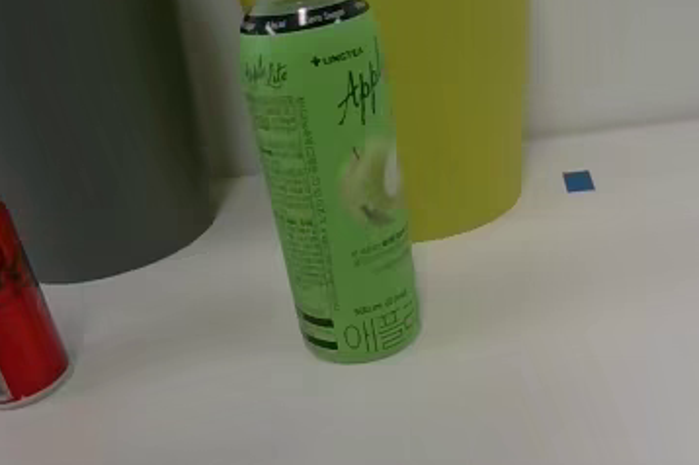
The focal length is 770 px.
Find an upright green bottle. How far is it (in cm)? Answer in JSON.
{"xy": [328, 149], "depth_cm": 32.6}
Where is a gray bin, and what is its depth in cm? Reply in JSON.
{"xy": [73, 81], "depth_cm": 46.0}
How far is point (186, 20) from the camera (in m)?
0.599
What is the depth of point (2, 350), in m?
0.384
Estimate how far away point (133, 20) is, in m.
0.469
